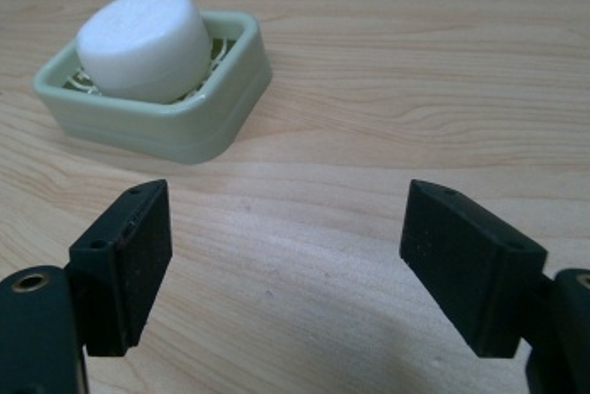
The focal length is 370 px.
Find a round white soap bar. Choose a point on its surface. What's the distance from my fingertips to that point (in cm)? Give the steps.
Where the fingertips would meet: at (285, 212), depth ~ 11.2 cm
Round white soap bar: at (144, 46), depth ~ 16.9 cm
Forward = object depth - fingertip depth = 16.9 - 11.2 = 5.7 cm
Right of the fingertips ~ -6.0 cm
Down from the fingertips ~ -7.3 cm
Straight-line distance = sqrt(forward**2 + right**2 + down**2) = sqrt(5.7**2 + (-6.0)**2 + (-7.3)**2) = 11.0 cm
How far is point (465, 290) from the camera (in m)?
0.076
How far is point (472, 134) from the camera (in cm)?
16.2
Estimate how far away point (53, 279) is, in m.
0.064
